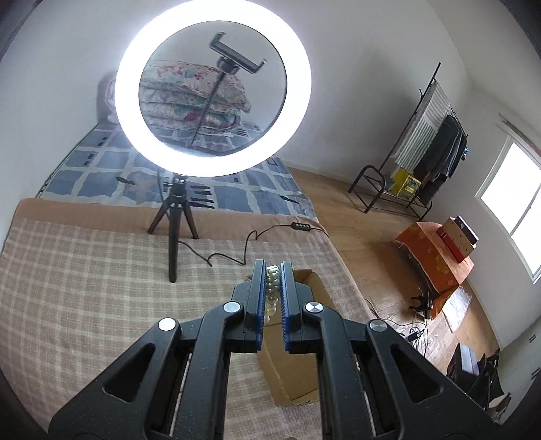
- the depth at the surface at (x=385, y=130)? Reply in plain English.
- The surface at (x=385, y=130) lies at roughly 185.9 centimetres from the camera.
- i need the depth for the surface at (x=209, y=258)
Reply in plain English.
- The surface at (x=209, y=258) has a depth from the camera of 43.9 centimetres.
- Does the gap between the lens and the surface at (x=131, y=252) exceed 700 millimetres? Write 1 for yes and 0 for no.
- 0
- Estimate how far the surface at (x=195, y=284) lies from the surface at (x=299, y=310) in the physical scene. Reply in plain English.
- A straight line from the surface at (x=299, y=310) to the surface at (x=195, y=284) would be 36.0 centimetres long.
